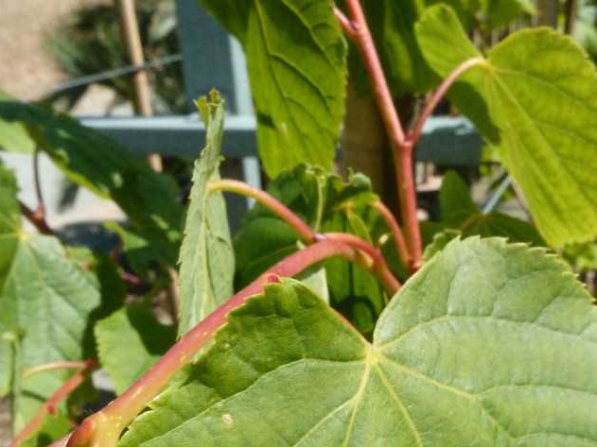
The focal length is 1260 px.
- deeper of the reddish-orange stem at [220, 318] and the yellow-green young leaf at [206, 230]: the yellow-green young leaf
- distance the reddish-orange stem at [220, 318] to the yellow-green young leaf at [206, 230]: 56 millimetres
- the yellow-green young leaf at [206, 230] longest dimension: 57 millimetres
